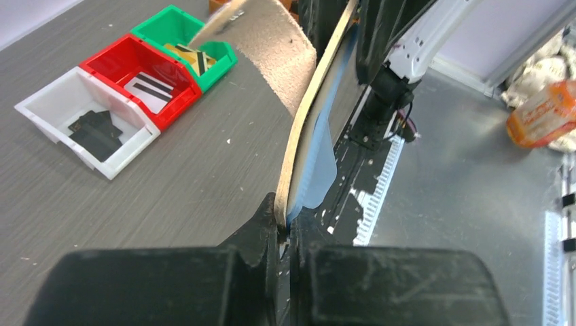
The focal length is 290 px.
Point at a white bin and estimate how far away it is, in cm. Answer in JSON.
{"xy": [77, 94], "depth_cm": 54.0}
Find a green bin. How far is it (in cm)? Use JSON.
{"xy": [170, 27], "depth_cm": 65.0}
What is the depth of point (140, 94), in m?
0.602
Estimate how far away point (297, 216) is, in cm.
11.0
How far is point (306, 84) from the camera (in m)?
0.108
